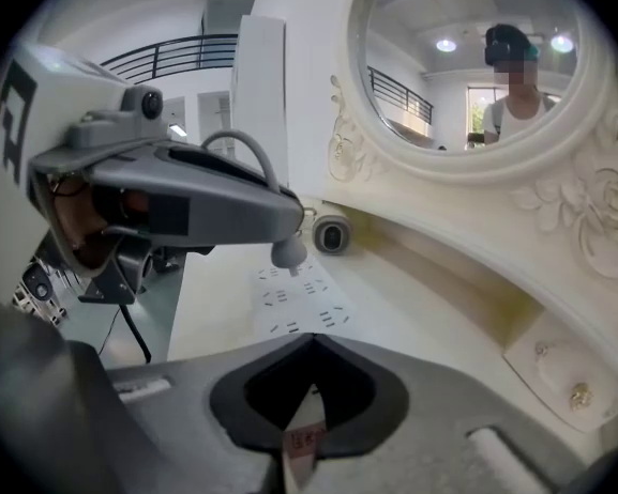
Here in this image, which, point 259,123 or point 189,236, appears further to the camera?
point 259,123

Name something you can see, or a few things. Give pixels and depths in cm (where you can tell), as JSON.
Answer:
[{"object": "red label", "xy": [304, 440]}, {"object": "plug", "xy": [288, 255], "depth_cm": 10.6}]

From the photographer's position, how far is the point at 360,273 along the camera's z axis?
0.23m

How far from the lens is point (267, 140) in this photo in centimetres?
80.0

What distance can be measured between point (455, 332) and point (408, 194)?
24.5 cm

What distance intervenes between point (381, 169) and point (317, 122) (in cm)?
35.7

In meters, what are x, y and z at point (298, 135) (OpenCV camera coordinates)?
(-0.053, -0.527, 0.676)

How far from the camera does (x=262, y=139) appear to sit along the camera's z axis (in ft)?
2.58

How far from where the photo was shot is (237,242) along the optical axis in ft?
0.24

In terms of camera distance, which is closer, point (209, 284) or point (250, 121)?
point (209, 284)

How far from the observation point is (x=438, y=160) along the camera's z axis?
194 mm

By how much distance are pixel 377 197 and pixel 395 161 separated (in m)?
0.09

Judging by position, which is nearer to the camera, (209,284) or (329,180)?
(209,284)

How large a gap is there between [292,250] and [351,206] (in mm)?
191

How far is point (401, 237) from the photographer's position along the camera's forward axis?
308mm

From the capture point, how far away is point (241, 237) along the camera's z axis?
2.88 inches

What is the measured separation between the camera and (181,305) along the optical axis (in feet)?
0.53

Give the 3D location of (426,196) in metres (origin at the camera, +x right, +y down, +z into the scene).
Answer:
(0.205, -0.091, 0.237)
